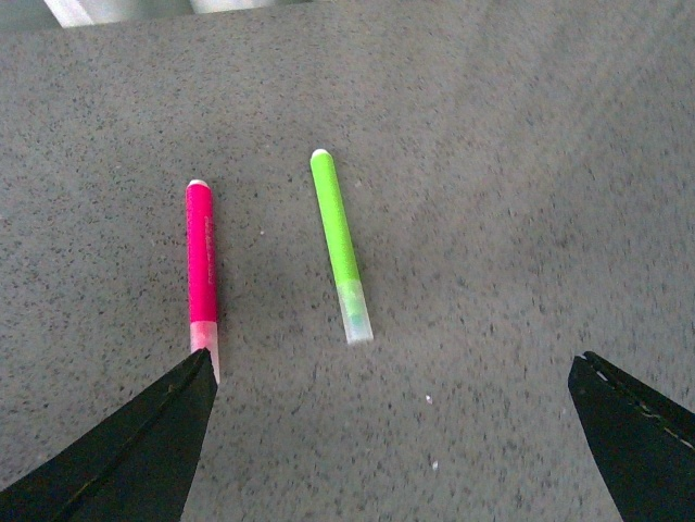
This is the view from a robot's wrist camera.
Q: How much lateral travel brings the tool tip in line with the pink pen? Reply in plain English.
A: 9.6 centimetres left or so.
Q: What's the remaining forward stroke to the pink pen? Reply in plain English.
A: That'd be 14.9 centimetres.
